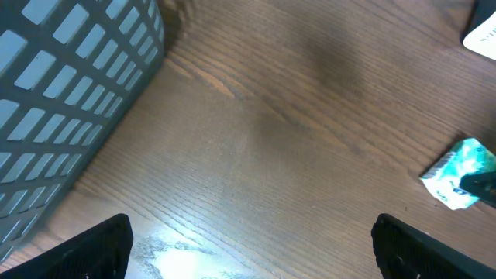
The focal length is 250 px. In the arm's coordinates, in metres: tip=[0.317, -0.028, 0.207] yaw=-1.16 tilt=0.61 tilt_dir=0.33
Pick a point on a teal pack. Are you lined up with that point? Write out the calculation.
Teal pack: pixel (469, 159)
Where the gripper would land, going straight down: (238, 194)
Error right in the image ≈ 0.270 m
Error up in the image ≈ 0.044 m
Image right, in the arm's axes = (cos(yaw), sin(yaw)) = (cos(-1.16), sin(-1.16)) = (0.399, -0.917)
Image up, in the arm's axes = (-sin(yaw), cos(yaw)) = (0.917, 0.399)
Move = error right × image right + error up × image up = 0.270 × (0.399, -0.917) + 0.044 × (0.917, 0.399) = (0.148, -0.230) m
Target = tip + move = (0.317, -0.028) + (0.148, -0.230) = (0.465, -0.258) m
Distance to move = √(0.148² + (-0.230)²) = 0.274 m
Lined up (within 0.02 m)? 0.274 ≥ 0.02, so no
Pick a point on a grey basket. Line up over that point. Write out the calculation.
Grey basket: pixel (81, 46)
Where the gripper would land, going straight down: (238, 194)
Error right in the image ≈ -0.115 m
Error up in the image ≈ 0.111 m
Image right, in the arm's axes = (cos(yaw), sin(yaw)) = (cos(-1.16), sin(-1.16)) = (0.399, -0.917)
Image up, in the arm's axes = (-sin(yaw), cos(yaw)) = (0.917, 0.399)
Move = error right × image right + error up × image up = -0.115 × (0.399, -0.917) + 0.111 × (0.917, 0.399) = (0.056, 0.150) m
Target = tip + move = (0.317, -0.028) + (0.056, 0.150) = (0.373, 0.122) m
Distance to move = √(0.056² + 0.150²) = 0.160 m
Lined up to begin with (within 0.02 m)? 0.160 ≥ 0.02, so no
